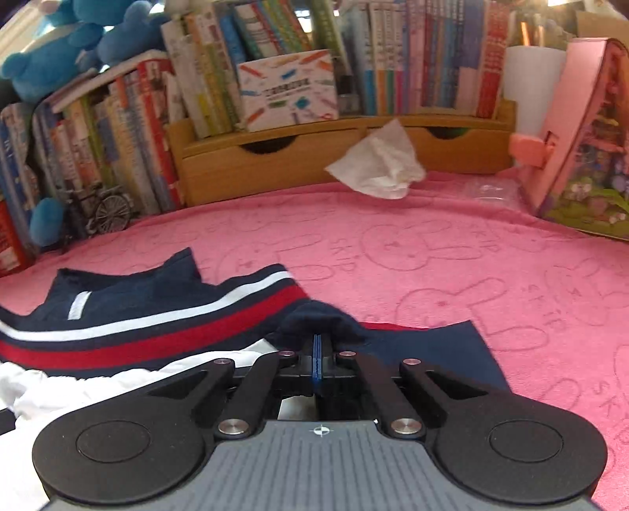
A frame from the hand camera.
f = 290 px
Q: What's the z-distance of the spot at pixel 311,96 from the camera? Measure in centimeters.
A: 31.5 cm
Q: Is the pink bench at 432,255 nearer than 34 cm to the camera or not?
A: yes
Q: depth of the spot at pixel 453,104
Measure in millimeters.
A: 363 mm
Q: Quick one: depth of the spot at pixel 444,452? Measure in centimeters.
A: 4.5 cm
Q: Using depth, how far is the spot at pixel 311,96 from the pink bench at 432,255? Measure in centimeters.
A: 23.8 cm
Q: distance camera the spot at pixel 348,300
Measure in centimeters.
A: 20.6 cm
